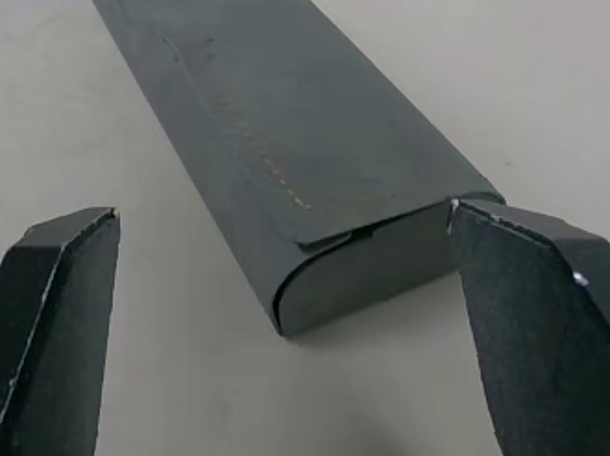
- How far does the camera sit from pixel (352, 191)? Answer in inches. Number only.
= 5.8
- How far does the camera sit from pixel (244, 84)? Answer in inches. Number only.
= 6.6
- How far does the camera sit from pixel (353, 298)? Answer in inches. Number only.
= 6.2
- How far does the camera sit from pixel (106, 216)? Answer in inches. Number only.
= 3.8
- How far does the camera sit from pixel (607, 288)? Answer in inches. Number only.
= 3.1
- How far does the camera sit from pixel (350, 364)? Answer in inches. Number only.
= 6.1
